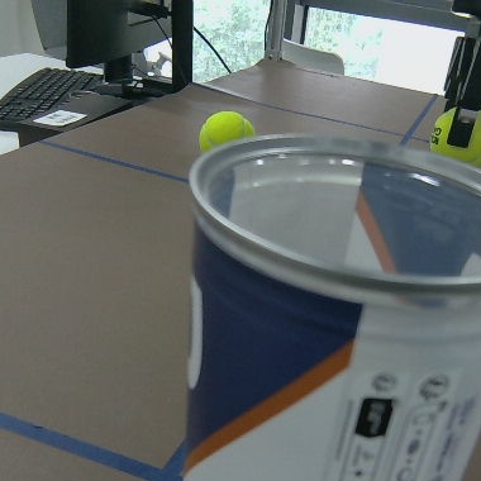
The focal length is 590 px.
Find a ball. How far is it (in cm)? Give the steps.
Position in the image: (224, 127)
Opposite edges: (199, 136), (247, 120)
Apparent span = √((247 − 199)² + (136 − 120)²) = 51 px
Actual span ≈ 6.2 cm
Distance = focal length × actual span ÷ apparent span = 590 × 6.2 ÷ 51 = 71.7 cm
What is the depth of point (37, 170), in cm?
65.1
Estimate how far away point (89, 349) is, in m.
0.402
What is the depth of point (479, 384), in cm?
11.5
